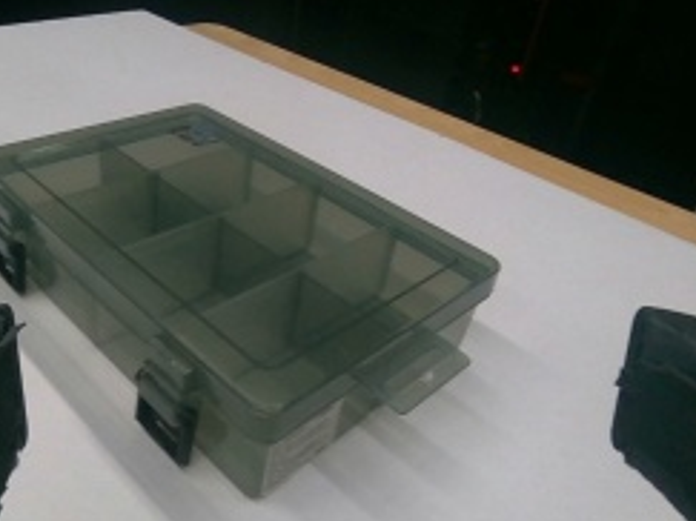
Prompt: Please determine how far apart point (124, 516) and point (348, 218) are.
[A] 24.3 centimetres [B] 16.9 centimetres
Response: [B] 16.9 centimetres

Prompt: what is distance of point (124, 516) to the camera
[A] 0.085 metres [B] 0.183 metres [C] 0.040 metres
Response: [B] 0.183 metres

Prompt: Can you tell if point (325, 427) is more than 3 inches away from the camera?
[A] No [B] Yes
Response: [B] Yes

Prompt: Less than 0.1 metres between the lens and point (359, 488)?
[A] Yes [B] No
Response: [B] No

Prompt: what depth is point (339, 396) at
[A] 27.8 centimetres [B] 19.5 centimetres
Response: [B] 19.5 centimetres

